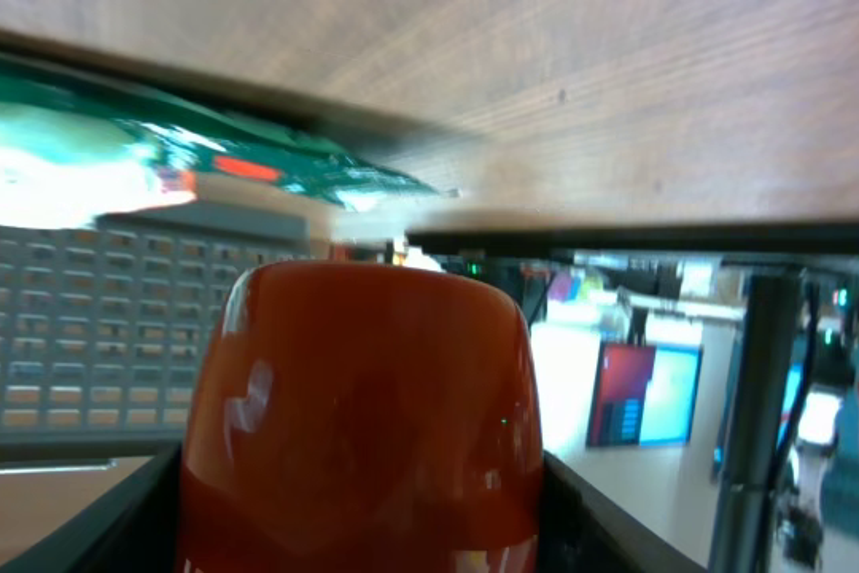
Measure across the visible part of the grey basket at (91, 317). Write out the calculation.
Real span ≈ 23.3 cm
Opposite edges: (106, 230), (109, 464)
Span in pixels = √((109 - 106)² + (464 - 230)²) = 234 px
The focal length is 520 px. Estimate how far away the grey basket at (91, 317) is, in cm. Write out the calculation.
Distance from the camera = focal length × real span / span in pixels = 520 × 23.3 / 234 = 51.8 cm
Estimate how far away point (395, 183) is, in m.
0.222
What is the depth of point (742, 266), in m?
0.305
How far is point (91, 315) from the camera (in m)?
0.509
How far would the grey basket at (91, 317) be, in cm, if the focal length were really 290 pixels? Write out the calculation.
Distance from the camera = focal length × real span / span in pixels = 290 × 23.3 / 234 = 28.9 cm
